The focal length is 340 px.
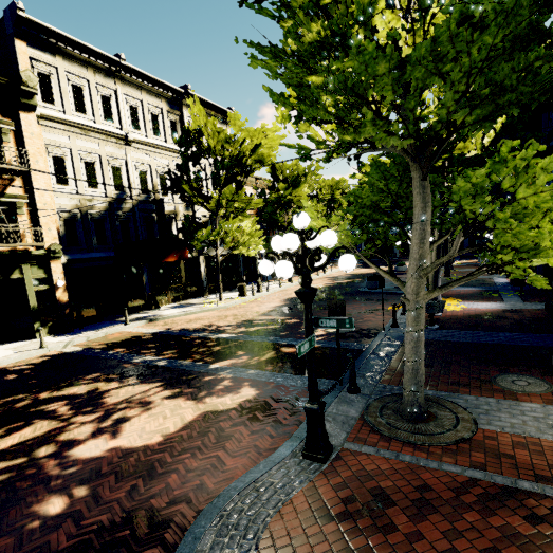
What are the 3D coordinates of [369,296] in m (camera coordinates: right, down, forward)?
(5.44, 1.26, 19.93)

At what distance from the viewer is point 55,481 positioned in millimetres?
5141

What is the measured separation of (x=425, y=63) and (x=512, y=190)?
1905 mm

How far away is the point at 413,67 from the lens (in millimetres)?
4476

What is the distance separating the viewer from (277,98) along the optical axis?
713 cm

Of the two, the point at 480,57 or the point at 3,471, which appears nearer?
the point at 480,57

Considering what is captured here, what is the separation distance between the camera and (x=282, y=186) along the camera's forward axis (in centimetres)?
2746

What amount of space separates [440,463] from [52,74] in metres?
21.8

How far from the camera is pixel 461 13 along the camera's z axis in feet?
13.5

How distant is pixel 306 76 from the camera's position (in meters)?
5.80

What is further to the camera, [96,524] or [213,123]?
[213,123]

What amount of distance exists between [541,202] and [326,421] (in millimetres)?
4608

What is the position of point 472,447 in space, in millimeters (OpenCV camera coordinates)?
(2988, 2636, 5066)

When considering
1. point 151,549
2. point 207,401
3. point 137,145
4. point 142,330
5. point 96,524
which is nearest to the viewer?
point 151,549

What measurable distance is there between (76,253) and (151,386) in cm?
1181

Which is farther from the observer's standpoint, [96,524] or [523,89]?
[523,89]

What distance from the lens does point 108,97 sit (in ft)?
64.0

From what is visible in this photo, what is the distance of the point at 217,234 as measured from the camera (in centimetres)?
1903

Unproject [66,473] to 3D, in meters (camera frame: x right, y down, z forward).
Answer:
(-3.50, 3.28, 5.34)

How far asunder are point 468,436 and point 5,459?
8085 millimetres

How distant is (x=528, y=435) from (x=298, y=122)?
682 centimetres

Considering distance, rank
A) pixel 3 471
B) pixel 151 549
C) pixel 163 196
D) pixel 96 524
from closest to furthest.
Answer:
pixel 151 549
pixel 96 524
pixel 3 471
pixel 163 196

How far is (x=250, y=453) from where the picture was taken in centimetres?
551
